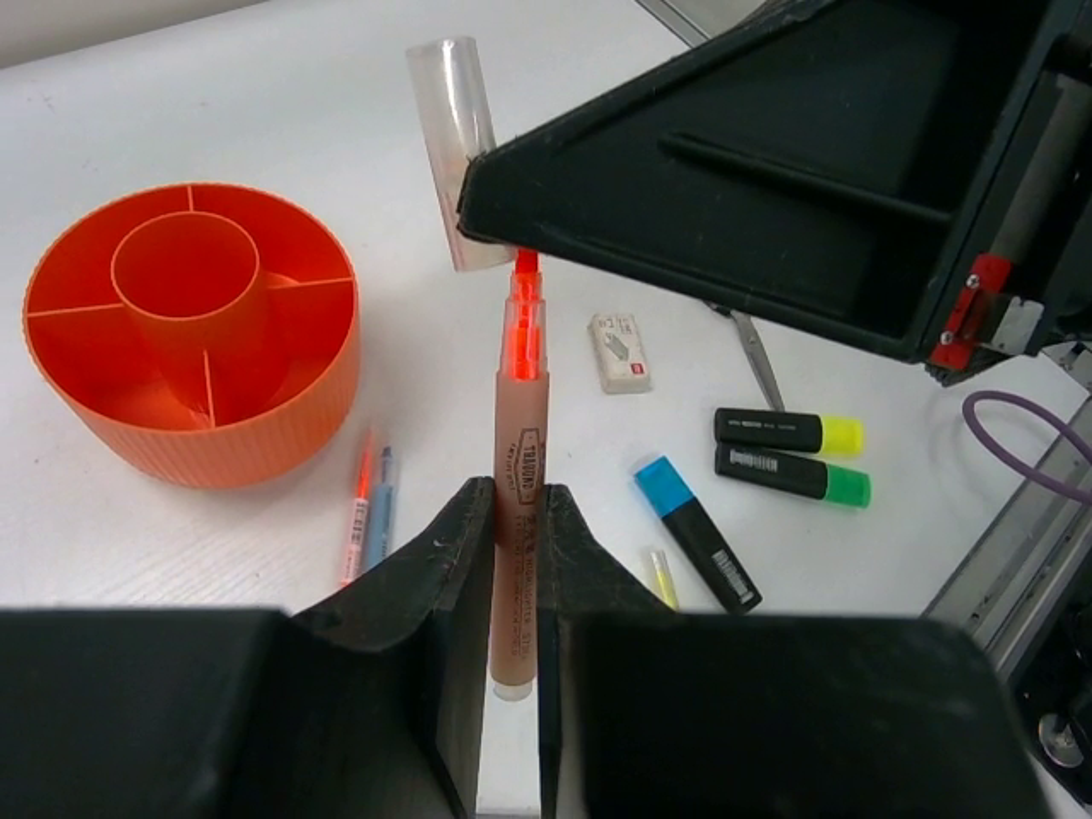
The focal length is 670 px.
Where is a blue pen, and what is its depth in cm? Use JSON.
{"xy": [381, 512], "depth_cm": 37.8}
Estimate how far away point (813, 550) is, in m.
0.429
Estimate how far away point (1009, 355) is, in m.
0.116
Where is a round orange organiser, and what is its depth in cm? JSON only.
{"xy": [149, 319], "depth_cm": 28.3}
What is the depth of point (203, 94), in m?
0.507
